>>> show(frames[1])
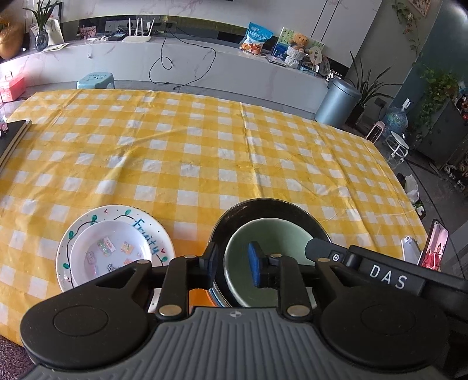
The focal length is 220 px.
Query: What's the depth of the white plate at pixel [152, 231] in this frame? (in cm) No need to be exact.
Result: 23 cm
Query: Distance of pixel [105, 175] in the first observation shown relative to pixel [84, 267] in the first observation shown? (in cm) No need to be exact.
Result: 15 cm
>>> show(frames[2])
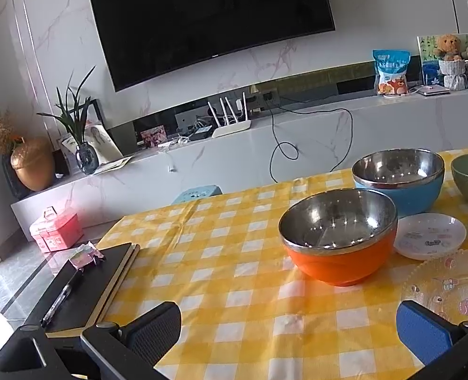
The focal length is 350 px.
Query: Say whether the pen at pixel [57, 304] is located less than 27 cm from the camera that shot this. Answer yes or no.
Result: no
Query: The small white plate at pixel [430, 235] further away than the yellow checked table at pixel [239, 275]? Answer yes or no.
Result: no
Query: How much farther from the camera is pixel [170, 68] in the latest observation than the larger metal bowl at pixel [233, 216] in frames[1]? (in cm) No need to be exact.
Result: 148 cm
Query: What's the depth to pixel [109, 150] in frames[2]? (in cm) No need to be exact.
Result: 188 cm
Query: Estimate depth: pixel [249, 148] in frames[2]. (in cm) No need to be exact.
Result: 160 cm
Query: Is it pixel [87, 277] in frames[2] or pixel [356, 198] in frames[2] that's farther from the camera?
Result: pixel [87, 277] in frames[2]
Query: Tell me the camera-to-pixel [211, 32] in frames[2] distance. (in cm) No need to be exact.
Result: 156 cm
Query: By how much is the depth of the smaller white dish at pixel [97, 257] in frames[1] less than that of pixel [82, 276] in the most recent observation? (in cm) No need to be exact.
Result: 29 cm
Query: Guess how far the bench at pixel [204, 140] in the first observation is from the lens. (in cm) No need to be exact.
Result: 38 cm
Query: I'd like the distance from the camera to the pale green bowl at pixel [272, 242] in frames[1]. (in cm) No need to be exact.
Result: 18 cm
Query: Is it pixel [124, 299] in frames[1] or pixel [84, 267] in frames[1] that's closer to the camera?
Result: pixel [124, 299] in frames[1]
